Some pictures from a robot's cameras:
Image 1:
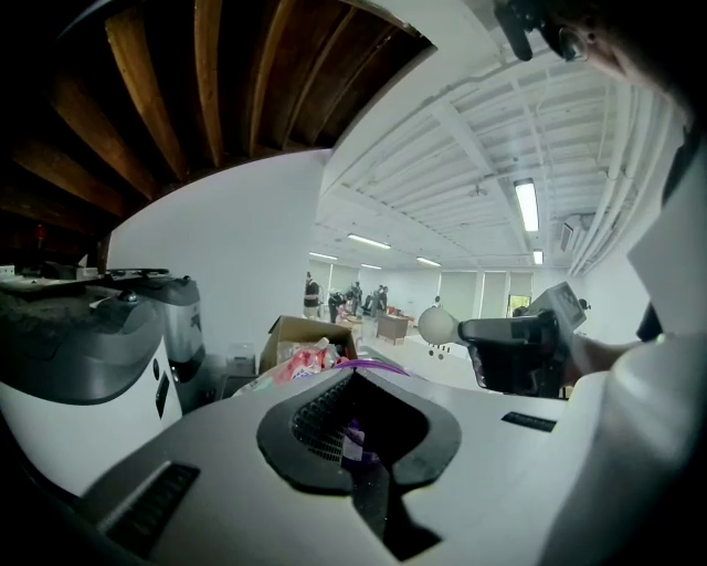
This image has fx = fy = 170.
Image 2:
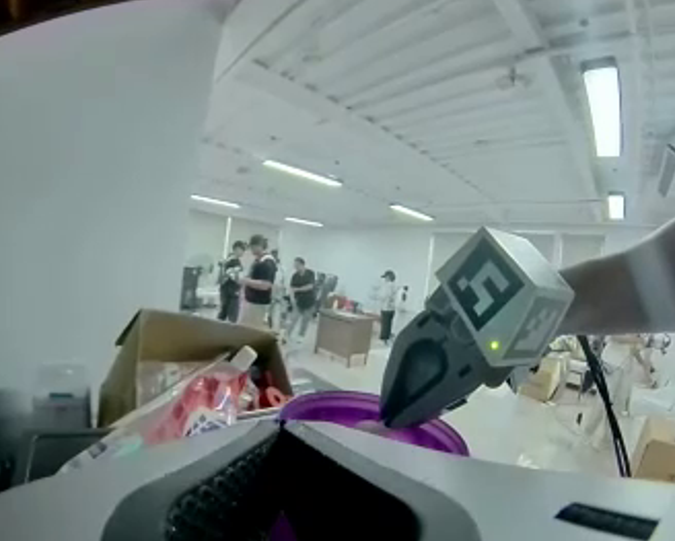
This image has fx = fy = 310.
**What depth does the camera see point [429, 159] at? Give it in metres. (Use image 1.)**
1.4

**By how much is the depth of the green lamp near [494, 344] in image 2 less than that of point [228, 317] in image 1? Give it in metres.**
0.9

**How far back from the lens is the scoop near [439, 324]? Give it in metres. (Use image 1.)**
0.2

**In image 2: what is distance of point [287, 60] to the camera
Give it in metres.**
2.0

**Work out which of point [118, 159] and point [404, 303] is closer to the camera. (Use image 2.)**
point [118, 159]

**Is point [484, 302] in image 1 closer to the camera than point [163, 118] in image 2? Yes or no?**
No

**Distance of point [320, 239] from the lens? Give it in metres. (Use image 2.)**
5.4

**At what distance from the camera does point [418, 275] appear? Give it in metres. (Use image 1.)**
5.3

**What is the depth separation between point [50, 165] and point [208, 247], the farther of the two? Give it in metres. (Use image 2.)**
4.0

